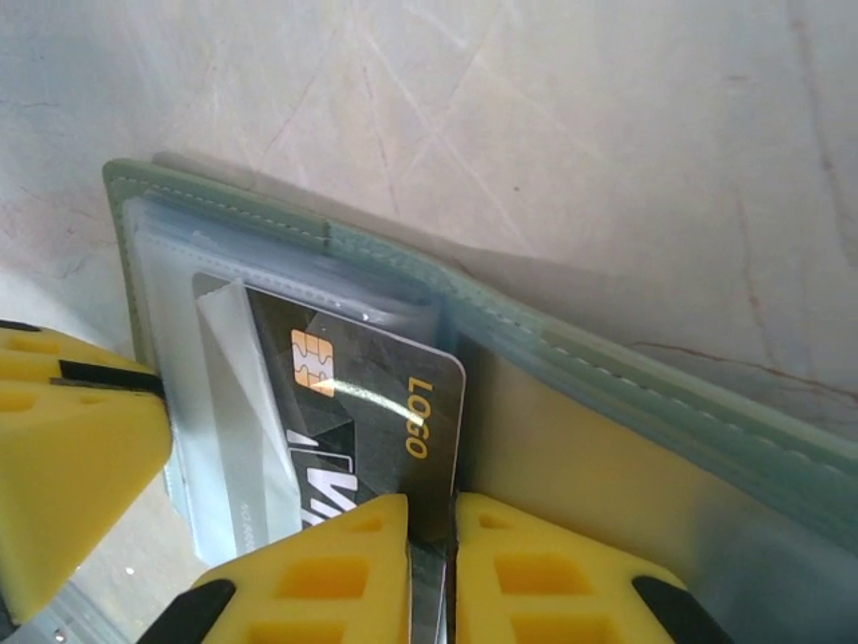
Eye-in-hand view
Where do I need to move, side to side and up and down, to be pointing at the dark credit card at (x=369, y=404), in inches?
Left: 0.4 inches / up: 0.9 inches
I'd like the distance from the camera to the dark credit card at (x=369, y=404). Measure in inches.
Around 3.4 inches
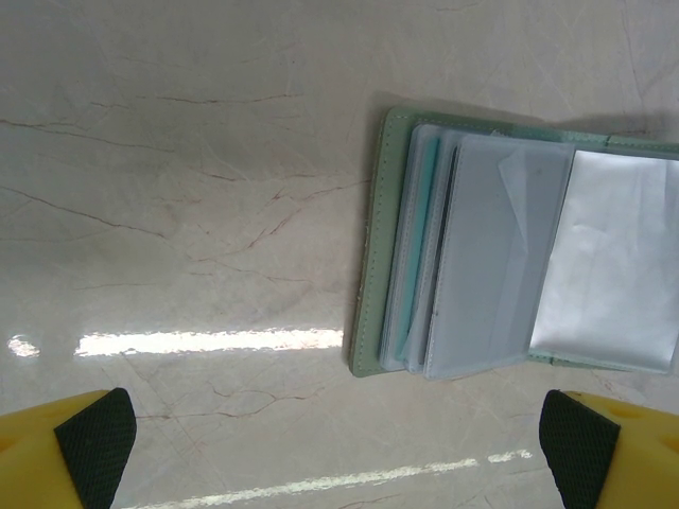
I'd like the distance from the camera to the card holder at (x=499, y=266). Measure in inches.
Around 6.4 inches
